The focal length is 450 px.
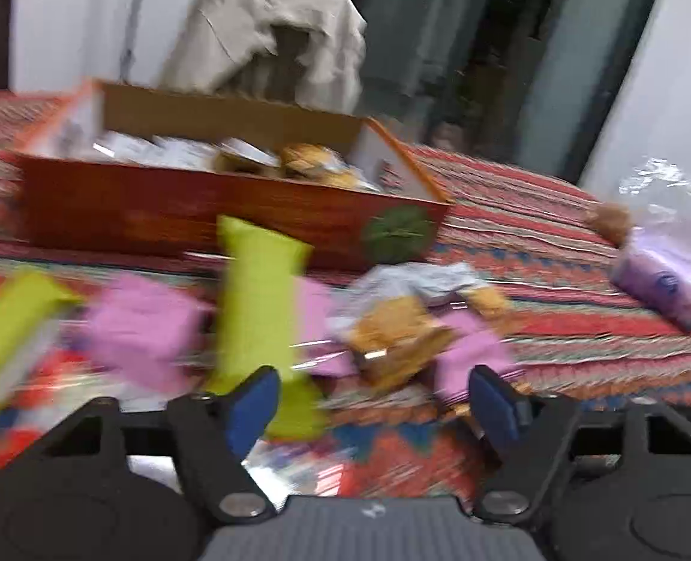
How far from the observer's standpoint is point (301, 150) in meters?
0.468

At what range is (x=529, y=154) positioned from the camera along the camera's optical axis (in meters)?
2.397

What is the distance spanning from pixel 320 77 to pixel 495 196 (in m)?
0.769

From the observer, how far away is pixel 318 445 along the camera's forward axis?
20.8 centimetres

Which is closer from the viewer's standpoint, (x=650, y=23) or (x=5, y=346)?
(x=5, y=346)

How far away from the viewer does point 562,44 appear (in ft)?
6.480

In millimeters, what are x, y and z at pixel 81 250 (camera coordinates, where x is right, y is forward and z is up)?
(-182, 271, 19)

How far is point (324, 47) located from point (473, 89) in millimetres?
2632

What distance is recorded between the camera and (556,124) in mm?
2289

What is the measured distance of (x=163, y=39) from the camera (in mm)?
1468

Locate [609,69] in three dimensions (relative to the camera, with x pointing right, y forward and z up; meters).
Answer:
(1.527, 2.081, 1.231)

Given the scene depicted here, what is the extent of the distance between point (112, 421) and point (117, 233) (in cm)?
22.1

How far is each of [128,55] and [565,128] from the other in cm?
231.5

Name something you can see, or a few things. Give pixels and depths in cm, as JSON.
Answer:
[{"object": "green bar", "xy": [258, 308], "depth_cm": 22.1}, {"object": "silver wrapper", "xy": [290, 464], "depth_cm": 17.4}, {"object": "orange cardboard box", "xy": [169, 219], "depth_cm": 27.4}, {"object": "purple tissue pack", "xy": [673, 277], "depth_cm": 41.9}]

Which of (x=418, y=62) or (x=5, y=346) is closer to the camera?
(x=5, y=346)

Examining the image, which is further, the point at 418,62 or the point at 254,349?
the point at 418,62

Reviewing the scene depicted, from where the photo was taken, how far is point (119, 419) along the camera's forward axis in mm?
86

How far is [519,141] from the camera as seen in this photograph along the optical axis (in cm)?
233.2
